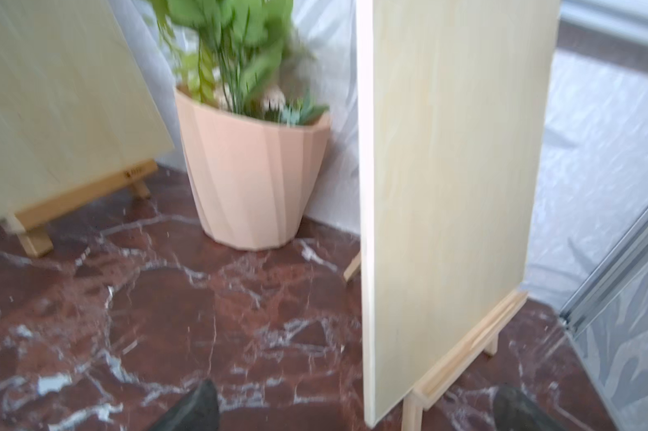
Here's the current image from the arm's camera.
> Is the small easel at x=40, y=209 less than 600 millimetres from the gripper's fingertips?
Yep
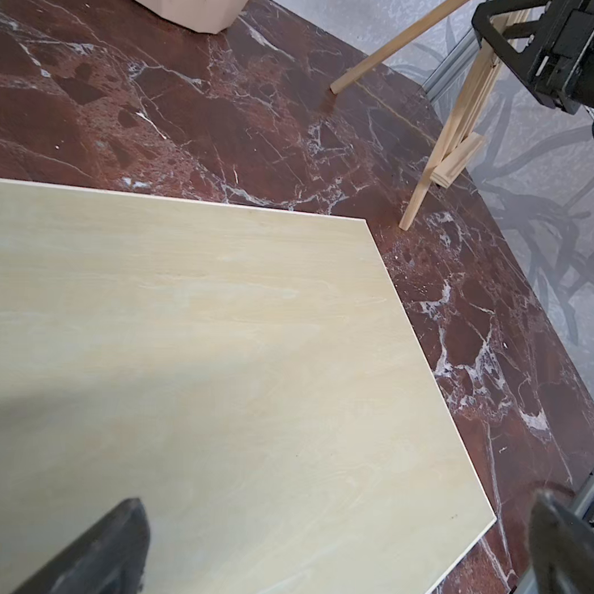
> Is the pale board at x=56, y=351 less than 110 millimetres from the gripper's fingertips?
Nope
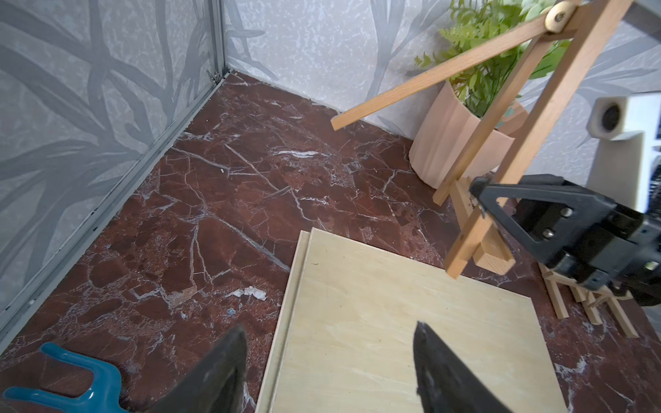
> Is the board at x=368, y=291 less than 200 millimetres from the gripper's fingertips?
Nope
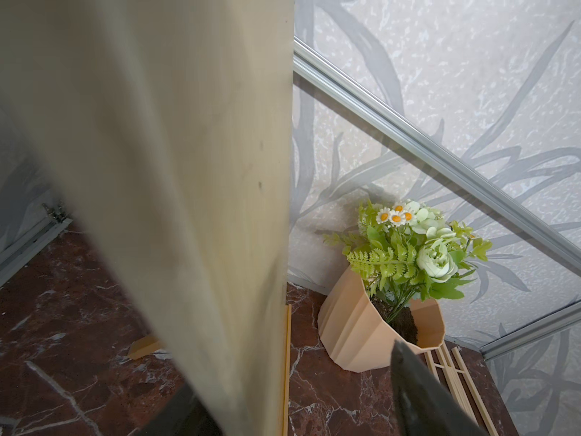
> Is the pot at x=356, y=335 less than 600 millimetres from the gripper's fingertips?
Yep
